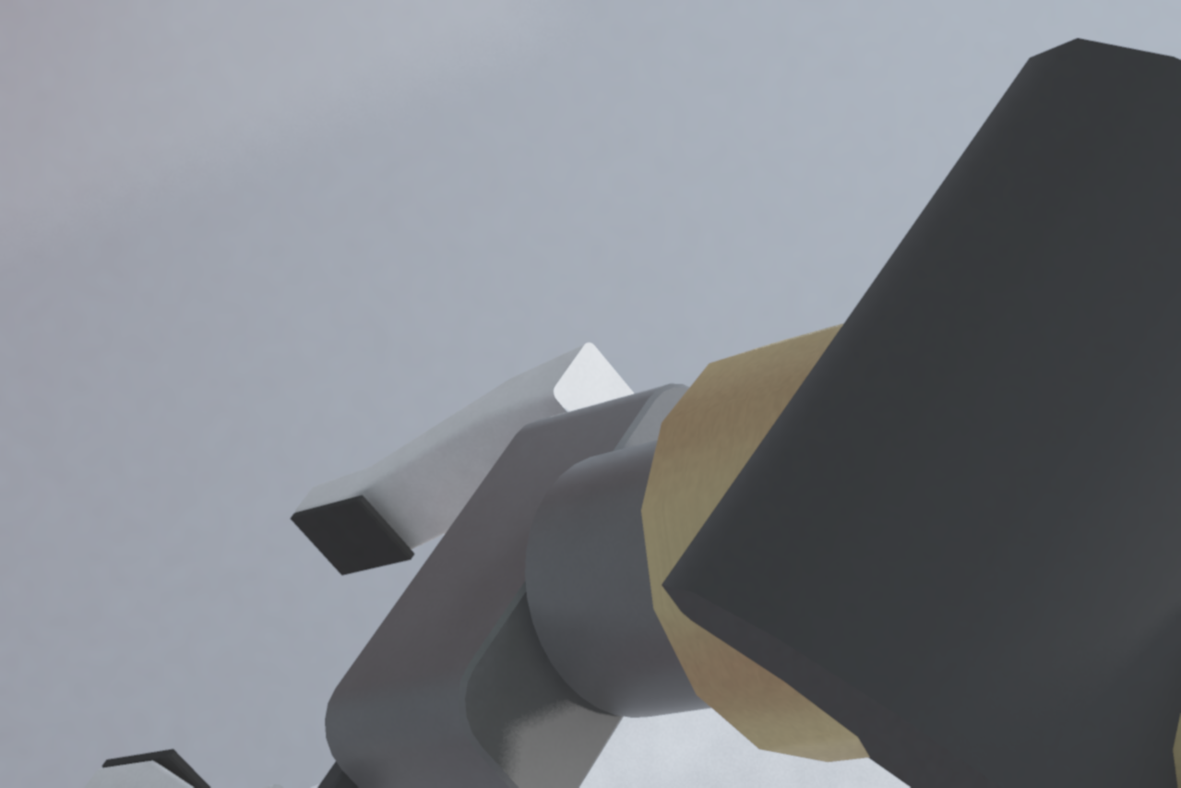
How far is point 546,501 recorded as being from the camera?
20.55 inches

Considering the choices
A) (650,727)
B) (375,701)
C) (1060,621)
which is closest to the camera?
(1060,621)

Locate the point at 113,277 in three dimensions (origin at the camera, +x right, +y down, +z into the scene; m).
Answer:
(-0.290, -0.071, 1.669)

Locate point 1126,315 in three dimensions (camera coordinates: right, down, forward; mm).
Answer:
(79, -12, 404)

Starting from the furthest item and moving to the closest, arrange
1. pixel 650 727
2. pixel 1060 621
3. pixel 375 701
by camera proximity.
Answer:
pixel 650 727 → pixel 375 701 → pixel 1060 621

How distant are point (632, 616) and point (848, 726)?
0.054m

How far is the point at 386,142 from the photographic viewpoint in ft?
5.516

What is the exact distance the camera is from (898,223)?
1.672 m

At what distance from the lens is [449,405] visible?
65.18 inches

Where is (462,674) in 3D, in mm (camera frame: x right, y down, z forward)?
(-24, 52, 509)

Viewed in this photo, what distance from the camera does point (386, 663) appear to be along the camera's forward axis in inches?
21.05

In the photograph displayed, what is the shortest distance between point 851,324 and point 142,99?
1.292 meters

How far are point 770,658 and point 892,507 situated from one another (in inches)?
1.74

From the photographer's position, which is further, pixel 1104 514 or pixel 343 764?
pixel 343 764

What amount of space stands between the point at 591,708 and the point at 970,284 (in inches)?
5.66

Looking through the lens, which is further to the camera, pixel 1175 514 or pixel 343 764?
pixel 343 764

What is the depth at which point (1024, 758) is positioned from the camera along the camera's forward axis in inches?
15.44

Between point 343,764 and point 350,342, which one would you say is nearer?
point 343,764

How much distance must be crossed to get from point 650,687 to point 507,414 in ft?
0.404

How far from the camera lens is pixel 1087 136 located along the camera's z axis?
0.421 m

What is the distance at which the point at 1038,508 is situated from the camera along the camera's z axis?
398 millimetres

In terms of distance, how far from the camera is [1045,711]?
15.48 inches
